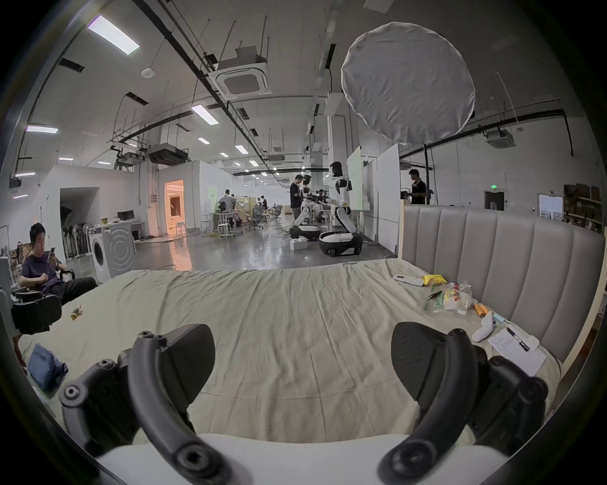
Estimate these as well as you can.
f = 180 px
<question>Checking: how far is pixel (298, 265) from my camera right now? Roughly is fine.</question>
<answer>8 feet</answer>
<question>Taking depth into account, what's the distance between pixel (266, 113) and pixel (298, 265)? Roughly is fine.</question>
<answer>20 feet</answer>
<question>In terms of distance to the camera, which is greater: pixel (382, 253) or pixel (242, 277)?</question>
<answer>pixel (382, 253)</answer>
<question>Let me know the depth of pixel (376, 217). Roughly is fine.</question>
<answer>11 feet</answer>
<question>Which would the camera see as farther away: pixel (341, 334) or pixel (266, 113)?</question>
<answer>pixel (266, 113)</answer>
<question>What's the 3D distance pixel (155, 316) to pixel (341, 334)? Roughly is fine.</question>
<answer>2 feet</answer>
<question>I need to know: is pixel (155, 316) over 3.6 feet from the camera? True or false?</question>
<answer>false</answer>
